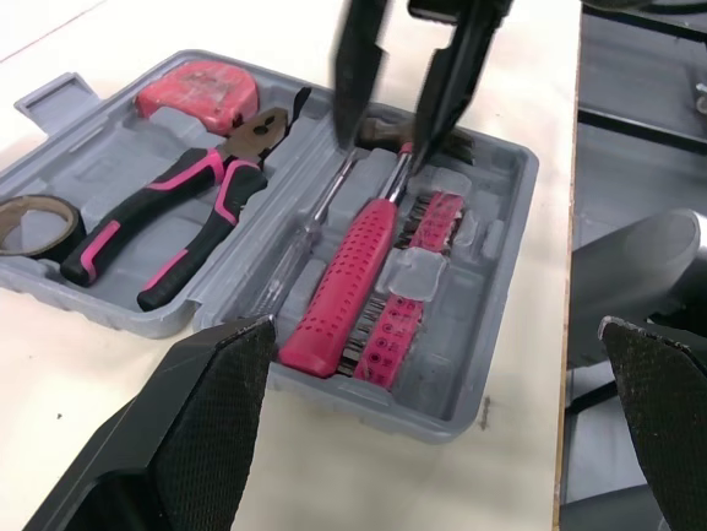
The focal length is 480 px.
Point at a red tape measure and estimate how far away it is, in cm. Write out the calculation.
Position in the image: (202, 90)
Endpoints: (153, 82), (258, 107)
Size in the image = √((258 - 153)² + (107 - 82)²) = 108 px
Real size ≈ 6.3 cm
Depth = focal length · real size / size in the image = 480 · 6.3 / 108 = 28.0 cm
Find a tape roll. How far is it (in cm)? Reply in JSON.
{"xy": [37, 221], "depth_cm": 22.0}
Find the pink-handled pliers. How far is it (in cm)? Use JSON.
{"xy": [227, 211], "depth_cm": 23.5}
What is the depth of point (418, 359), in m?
0.208
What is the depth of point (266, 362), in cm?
9.7
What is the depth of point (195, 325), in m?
0.193
